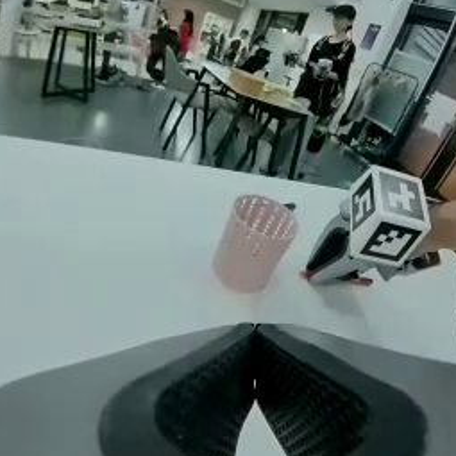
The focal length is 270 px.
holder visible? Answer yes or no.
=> Yes
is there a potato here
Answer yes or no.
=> No
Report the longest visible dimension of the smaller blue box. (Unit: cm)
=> The camera can't see the smaller blue box from here.
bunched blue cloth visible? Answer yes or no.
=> No
